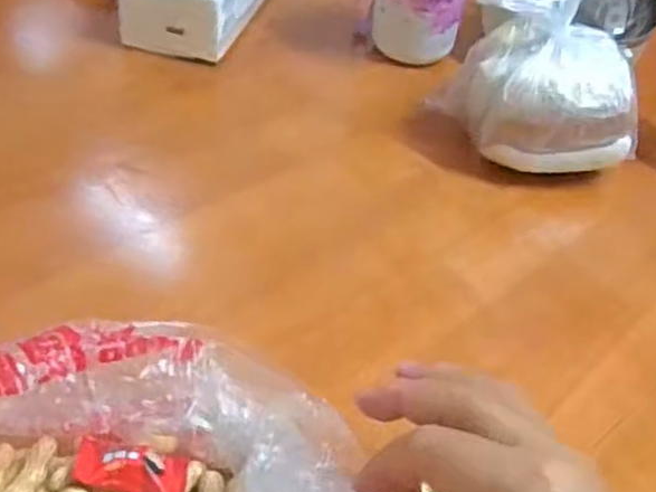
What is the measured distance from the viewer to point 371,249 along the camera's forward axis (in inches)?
20.41

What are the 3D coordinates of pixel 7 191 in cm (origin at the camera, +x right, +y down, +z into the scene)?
(-22.8, -3.9, 55.2)

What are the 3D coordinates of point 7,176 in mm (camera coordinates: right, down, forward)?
(-235, -51, 569)

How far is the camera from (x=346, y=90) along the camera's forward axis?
672mm

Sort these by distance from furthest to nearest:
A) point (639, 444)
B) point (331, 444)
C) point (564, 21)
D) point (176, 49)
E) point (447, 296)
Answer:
1. point (176, 49)
2. point (564, 21)
3. point (447, 296)
4. point (639, 444)
5. point (331, 444)

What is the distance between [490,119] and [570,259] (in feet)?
0.39

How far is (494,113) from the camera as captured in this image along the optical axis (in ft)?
1.79

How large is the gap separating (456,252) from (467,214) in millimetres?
37

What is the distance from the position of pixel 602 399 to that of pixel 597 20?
39.6 cm

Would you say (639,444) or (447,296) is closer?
(639,444)

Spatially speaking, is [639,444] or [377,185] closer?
[639,444]

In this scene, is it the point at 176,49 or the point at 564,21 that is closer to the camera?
the point at 564,21

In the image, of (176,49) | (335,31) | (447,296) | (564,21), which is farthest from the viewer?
(335,31)

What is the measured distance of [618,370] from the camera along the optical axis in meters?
0.45

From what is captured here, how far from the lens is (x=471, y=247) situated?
20.41 inches

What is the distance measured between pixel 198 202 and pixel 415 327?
178 millimetres

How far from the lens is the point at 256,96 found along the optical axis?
663mm

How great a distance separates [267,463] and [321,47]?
0.47 m

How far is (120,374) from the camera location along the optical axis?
364 millimetres

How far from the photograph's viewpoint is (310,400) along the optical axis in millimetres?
361

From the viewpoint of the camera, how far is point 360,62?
710 millimetres

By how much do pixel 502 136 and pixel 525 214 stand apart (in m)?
0.06

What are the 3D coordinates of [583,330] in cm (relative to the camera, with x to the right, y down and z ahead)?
(15.9, 5.2, 47.1)
